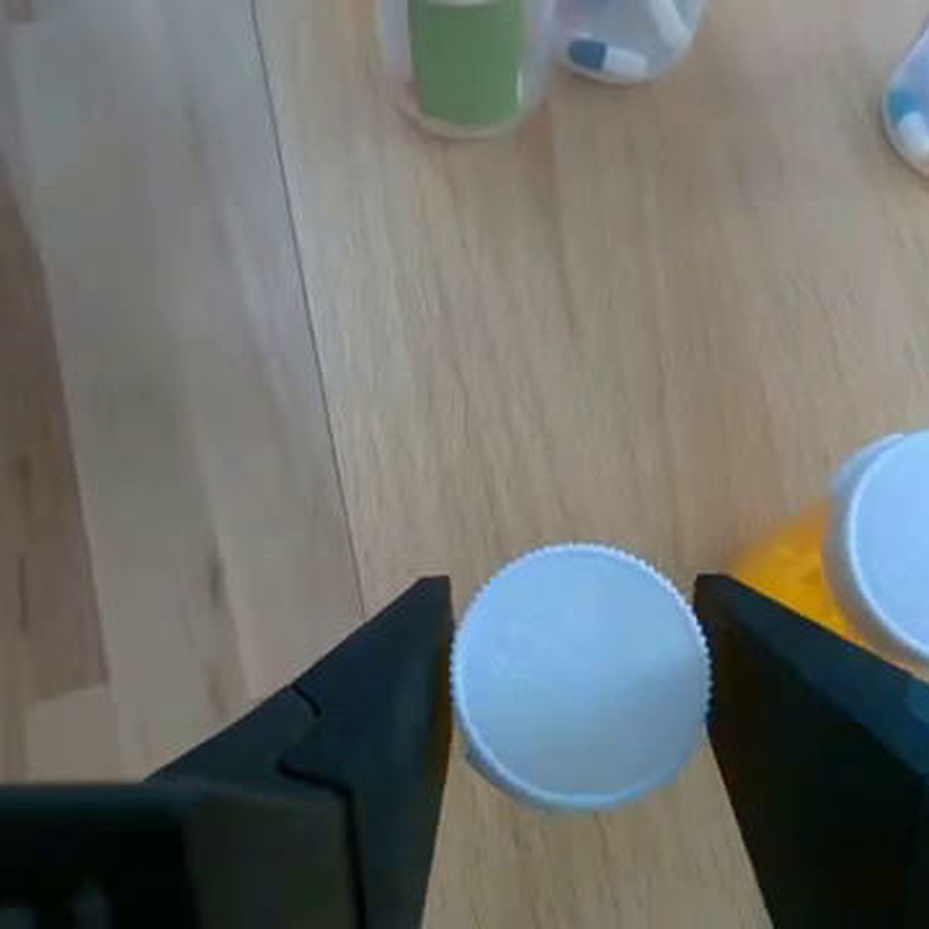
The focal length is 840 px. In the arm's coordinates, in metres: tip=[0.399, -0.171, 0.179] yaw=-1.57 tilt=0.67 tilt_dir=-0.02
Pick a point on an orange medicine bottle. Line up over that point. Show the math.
Orange medicine bottle: at (579, 677)
Going straight down, the gripper lands at: (586, 607)
Offset right in the picture ≈ -0.003 m
Offset up in the picture ≈ -0.011 m
Picture right, in the arm's axes = (cos(yaw), sin(yaw)) = (cos(-1.57), sin(-1.57)) = (0.001, -1.000)
Picture up, in the arm's axes = (-sin(yaw), cos(yaw)) = (1.000, 0.001)
Move = offset right × picture right + offset up × picture up = -0.003 × (0.001, -1.000) + (-0.011) × (1.000, 0.001) = (-0.011, 0.003) m
Goal = tip + move = (0.399, -0.171) + (-0.011, 0.003) = (0.388, -0.168) m
Distance to move = √((-0.011)² + 0.003²) = 0.011 m
Lined up to begin with (within 0.02 m)? 0.011 < 0.02, so yes
